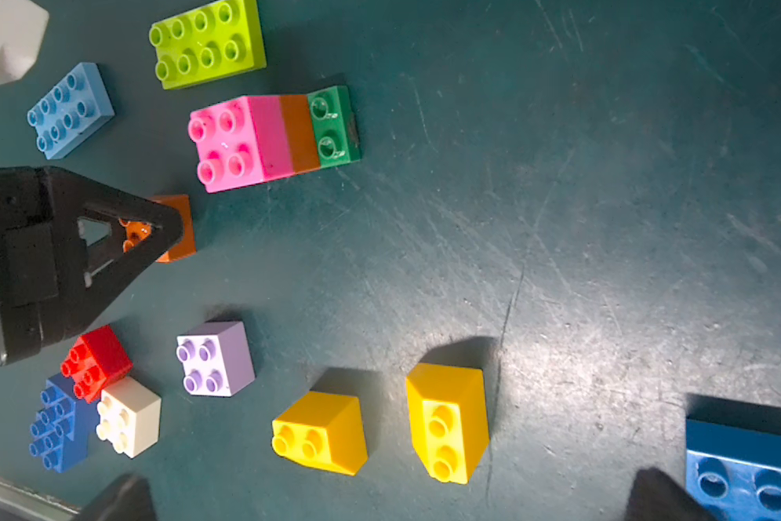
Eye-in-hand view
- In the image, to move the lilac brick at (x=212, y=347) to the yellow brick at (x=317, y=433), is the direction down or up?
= down
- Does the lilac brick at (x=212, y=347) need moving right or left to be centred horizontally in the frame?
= right
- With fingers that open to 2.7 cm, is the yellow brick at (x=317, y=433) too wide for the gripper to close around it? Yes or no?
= yes
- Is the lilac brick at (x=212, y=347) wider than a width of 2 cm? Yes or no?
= yes
